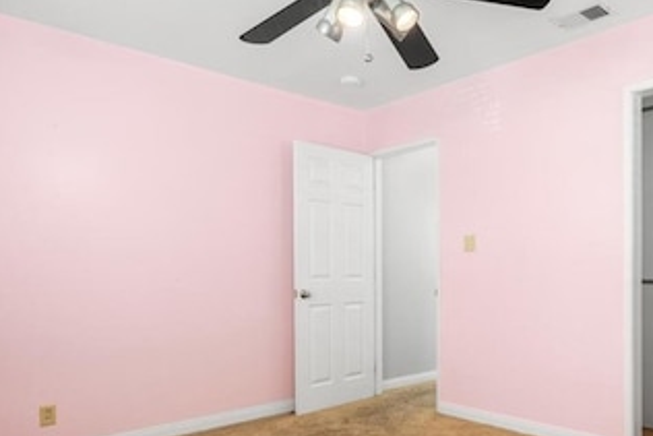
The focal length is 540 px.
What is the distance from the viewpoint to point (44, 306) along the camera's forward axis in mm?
3513

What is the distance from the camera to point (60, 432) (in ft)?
11.4

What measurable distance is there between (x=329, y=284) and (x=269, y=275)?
1.57ft

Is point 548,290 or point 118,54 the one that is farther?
point 118,54

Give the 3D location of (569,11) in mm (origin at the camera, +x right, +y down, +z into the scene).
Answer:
(1353, -1138, 2884)

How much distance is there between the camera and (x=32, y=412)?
11.2ft

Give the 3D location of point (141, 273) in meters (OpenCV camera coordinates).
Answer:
(-1.14, 0.39, 3.84)

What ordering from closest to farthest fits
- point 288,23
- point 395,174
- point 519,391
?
point 288,23 → point 519,391 → point 395,174

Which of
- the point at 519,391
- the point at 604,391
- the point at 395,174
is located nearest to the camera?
the point at 604,391

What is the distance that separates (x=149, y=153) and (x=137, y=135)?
0.13 meters

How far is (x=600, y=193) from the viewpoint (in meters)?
3.02

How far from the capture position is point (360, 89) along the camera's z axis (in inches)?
173

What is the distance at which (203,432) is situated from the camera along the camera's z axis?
3843 millimetres

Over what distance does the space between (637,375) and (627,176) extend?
1157 mm

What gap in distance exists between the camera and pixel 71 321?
3.58 meters

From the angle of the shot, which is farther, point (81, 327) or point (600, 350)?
point (81, 327)

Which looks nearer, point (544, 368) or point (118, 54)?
point (544, 368)

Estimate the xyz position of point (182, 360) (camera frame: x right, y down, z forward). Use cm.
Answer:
(-93, 100, 392)

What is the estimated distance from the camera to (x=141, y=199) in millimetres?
3886

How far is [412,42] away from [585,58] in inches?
58.4

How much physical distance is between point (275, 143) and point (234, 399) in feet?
6.43

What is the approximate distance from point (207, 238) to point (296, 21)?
6.92 ft

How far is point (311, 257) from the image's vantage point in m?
4.39
